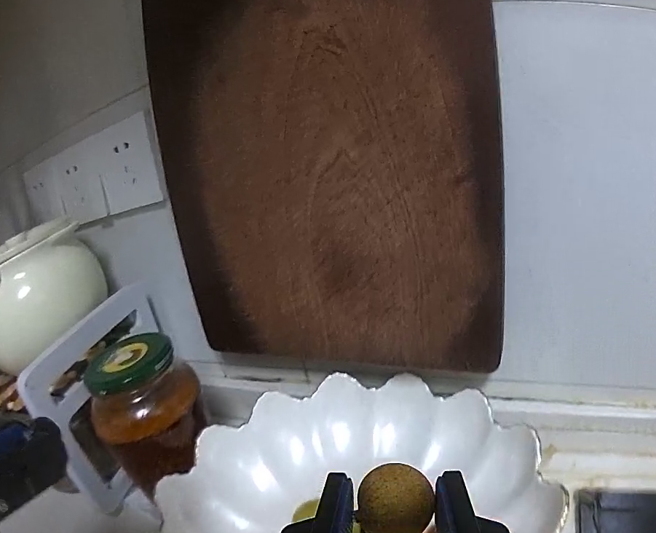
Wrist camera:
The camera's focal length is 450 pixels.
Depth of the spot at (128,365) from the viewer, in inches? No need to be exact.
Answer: 13 in
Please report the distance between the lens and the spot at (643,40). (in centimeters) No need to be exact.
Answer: 21 cm
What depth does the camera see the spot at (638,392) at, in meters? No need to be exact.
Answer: 0.30 m
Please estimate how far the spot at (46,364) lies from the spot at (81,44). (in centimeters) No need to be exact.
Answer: 32 cm
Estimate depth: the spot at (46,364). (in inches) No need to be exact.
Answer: 12 in
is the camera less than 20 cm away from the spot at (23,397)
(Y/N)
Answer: N
